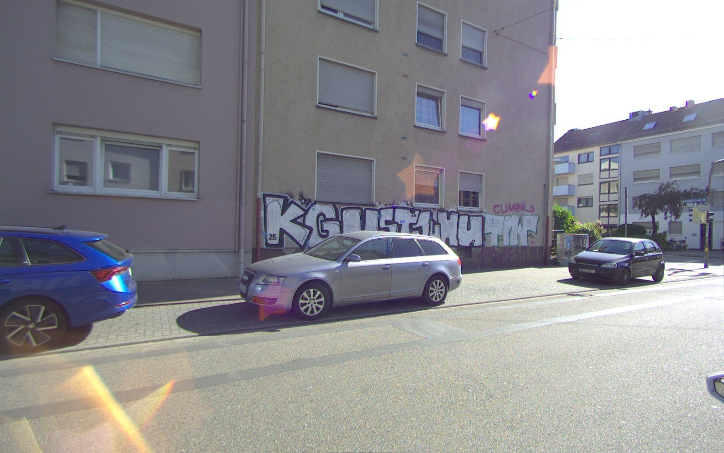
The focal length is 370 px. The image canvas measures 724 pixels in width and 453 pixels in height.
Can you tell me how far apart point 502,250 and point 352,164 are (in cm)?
768

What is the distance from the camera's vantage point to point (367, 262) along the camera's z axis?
6987 mm

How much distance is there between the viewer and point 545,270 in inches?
549

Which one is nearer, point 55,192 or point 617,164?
point 55,192

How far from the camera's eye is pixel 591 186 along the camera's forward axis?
154ft

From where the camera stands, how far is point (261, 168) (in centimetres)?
1035

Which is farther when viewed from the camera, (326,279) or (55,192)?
(55,192)

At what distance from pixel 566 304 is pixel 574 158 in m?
48.4

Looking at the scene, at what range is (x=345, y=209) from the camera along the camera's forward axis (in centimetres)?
1168

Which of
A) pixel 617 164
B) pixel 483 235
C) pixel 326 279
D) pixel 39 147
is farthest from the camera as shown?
pixel 617 164

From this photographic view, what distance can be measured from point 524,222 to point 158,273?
45.7 feet

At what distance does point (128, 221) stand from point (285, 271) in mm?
4934

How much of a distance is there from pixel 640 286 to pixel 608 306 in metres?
4.21

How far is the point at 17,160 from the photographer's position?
7747mm

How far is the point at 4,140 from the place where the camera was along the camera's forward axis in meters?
7.63

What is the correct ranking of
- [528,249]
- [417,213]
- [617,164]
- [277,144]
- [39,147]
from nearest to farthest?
1. [39,147]
2. [277,144]
3. [417,213]
4. [528,249]
5. [617,164]

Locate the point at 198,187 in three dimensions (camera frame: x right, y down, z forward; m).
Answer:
(-4.26, -1.04, 9.52)

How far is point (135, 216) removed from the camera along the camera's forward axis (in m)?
8.78

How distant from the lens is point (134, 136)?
8.94m

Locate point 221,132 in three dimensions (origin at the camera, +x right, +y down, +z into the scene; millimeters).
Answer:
(-3738, -2431, 9727)

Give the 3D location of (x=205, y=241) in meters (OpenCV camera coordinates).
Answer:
(-4.10, 0.29, 9.58)

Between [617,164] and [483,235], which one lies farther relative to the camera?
[617,164]

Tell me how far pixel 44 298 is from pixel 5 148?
204 inches
